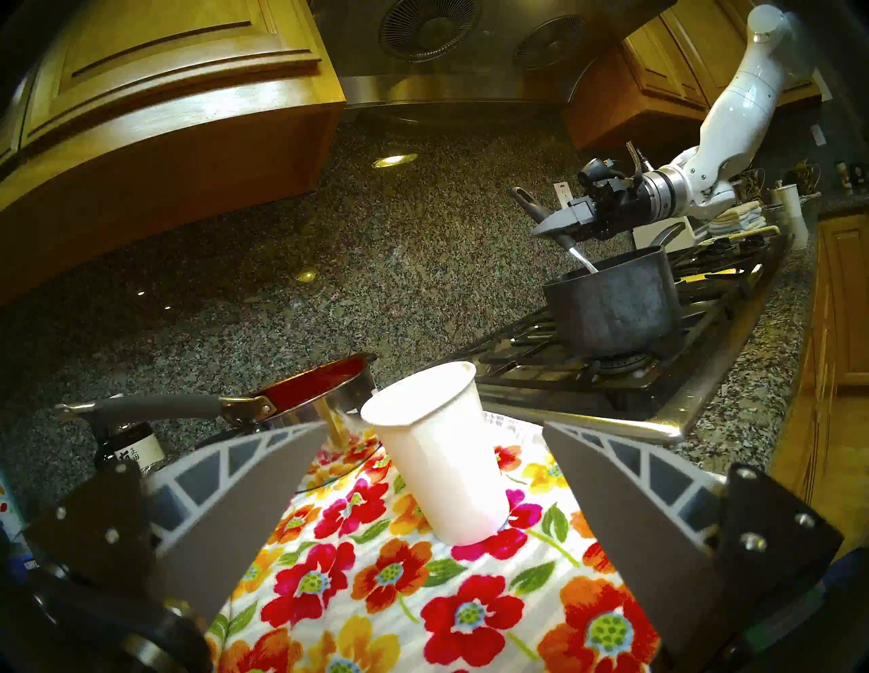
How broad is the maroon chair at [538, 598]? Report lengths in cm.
This photo doesn't show any maroon chair.
